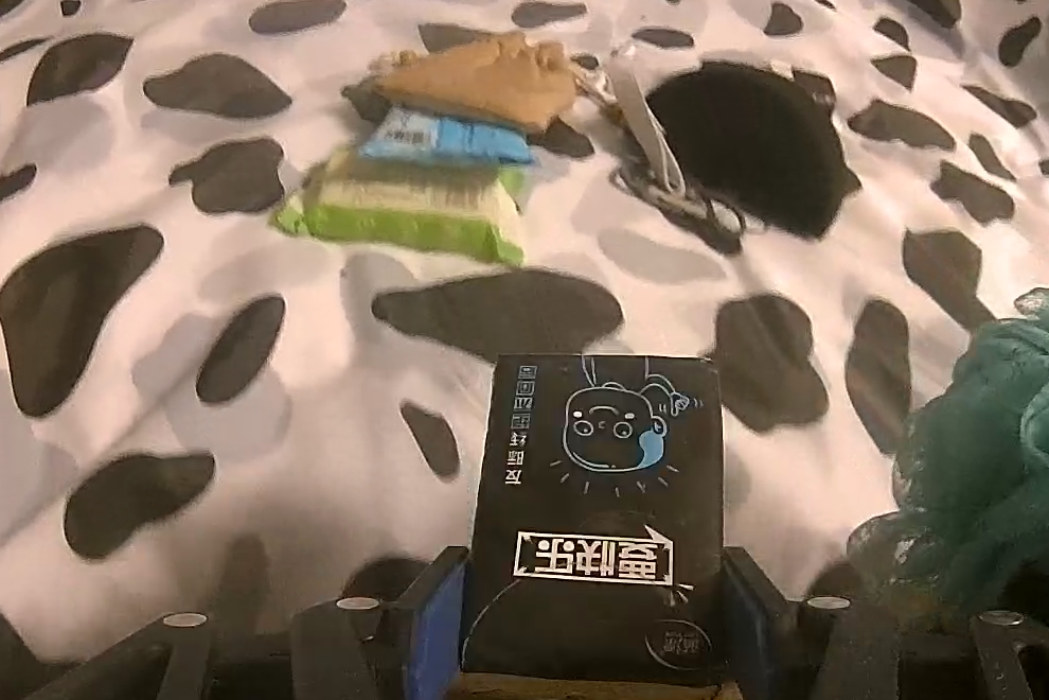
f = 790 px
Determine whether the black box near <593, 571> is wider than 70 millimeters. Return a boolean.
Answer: False
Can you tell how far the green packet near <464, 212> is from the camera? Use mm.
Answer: 339 millimeters.
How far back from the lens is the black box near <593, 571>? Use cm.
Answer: 13.4 centimeters.
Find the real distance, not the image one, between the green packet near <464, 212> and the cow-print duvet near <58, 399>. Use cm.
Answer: 19.0 centimeters.
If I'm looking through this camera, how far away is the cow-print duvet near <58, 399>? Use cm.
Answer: 25.1 centimeters.
